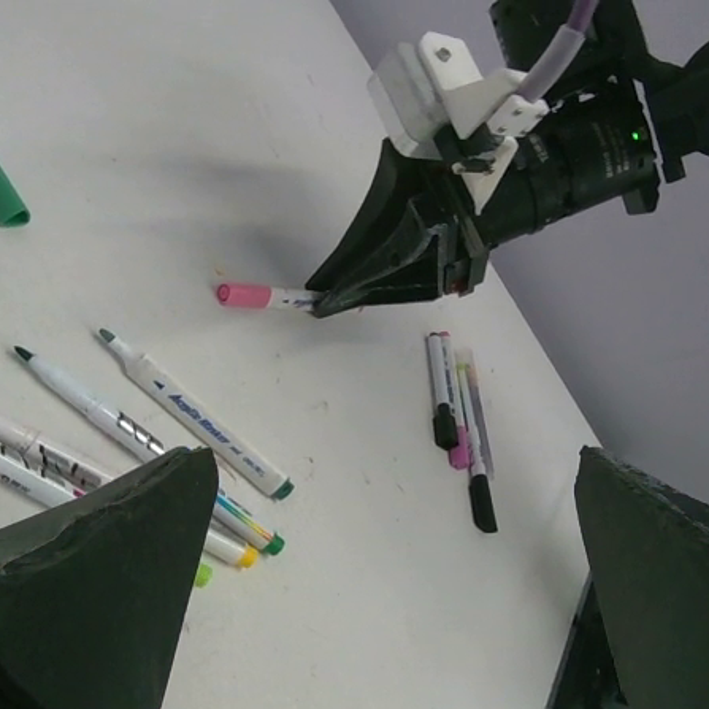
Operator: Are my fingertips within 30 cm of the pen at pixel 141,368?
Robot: Yes
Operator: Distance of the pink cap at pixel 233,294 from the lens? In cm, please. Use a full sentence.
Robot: The range from the camera to the pink cap at pixel 233,294 is 33.7 cm.
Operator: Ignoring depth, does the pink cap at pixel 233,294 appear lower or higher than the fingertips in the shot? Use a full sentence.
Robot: In the shot, the pink cap at pixel 233,294 appears higher than the fingertips.
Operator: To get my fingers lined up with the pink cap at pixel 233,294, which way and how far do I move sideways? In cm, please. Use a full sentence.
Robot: Measured sideways from the fingers, the position of the pink cap at pixel 233,294 is 8.8 cm to the left.
